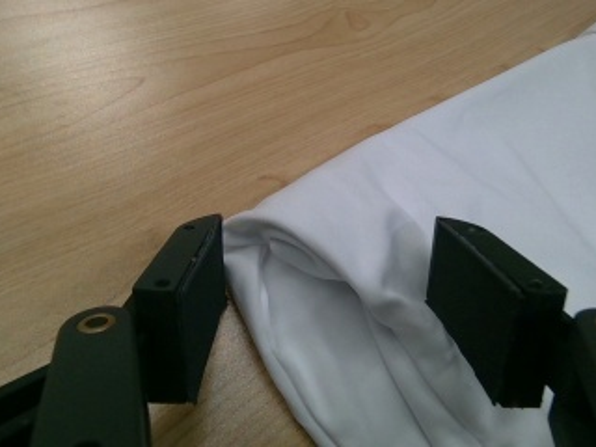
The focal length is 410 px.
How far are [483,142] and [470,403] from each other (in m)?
0.10

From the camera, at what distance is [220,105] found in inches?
5.72

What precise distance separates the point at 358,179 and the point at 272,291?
0.122 ft

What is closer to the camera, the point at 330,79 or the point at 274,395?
the point at 274,395

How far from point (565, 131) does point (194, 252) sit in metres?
0.16

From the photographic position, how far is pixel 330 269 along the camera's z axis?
9.1 centimetres

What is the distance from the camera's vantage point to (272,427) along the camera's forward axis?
0.09m

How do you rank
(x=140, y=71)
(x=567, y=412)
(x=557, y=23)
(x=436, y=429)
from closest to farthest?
(x=567, y=412) < (x=436, y=429) < (x=140, y=71) < (x=557, y=23)

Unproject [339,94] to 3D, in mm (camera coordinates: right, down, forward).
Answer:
(17, -51, 160)

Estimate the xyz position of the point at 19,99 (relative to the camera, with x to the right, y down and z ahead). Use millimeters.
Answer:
(-92, -41, 131)

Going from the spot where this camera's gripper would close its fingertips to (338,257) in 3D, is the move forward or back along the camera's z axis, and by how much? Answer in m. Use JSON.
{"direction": "back", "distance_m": 0.024}

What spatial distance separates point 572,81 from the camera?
0.19 m

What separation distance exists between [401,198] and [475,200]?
30 mm

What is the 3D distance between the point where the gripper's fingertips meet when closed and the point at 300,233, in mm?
24

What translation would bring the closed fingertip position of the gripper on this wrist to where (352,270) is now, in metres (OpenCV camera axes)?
(0.004, 0.003, -0.024)

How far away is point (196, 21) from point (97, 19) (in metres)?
0.04

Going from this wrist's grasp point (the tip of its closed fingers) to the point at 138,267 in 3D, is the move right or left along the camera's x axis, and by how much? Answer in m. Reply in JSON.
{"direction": "left", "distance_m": 0.051}

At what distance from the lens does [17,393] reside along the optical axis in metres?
0.06

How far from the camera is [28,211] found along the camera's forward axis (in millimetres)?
110

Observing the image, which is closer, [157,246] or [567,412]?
[567,412]

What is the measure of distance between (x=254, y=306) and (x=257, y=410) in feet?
0.08

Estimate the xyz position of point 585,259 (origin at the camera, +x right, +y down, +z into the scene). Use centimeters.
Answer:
(8.4, 1.1, 11.9)

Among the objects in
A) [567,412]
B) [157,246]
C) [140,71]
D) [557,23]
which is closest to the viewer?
[567,412]

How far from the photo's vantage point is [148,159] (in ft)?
0.42

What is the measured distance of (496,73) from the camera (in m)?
0.19

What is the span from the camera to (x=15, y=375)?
0.09 m
